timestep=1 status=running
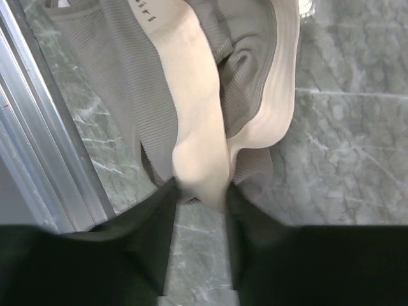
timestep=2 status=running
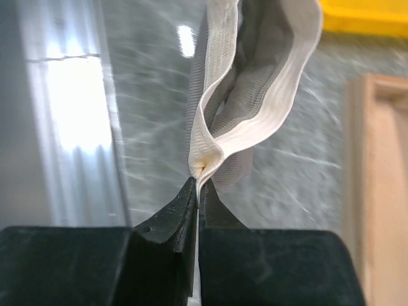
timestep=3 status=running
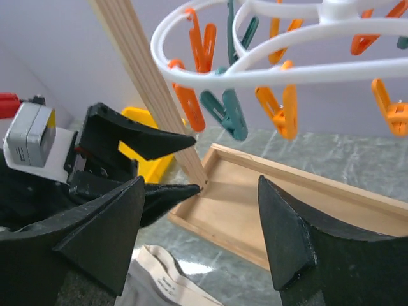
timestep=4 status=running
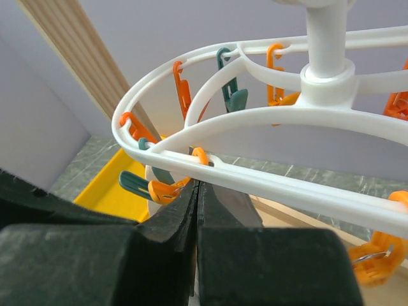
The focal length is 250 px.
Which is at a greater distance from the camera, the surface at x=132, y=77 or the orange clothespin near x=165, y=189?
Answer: surface at x=132, y=77
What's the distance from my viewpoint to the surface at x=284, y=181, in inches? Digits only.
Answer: 4.1
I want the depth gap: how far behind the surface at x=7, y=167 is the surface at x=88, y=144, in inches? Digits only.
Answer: 7.8
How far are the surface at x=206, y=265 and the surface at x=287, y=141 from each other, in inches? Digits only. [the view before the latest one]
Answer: 15.4
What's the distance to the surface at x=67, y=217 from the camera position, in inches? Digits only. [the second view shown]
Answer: 13.0
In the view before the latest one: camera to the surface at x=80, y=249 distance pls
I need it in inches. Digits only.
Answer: 3.0
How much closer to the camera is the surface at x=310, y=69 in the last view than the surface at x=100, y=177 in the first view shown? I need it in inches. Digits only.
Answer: 4.2
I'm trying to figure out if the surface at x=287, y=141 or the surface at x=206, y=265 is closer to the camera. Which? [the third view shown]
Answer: surface at x=206, y=265
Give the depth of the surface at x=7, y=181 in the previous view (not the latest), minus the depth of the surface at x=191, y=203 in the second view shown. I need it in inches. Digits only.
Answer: 5.0
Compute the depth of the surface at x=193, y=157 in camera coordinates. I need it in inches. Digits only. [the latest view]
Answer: 5.1
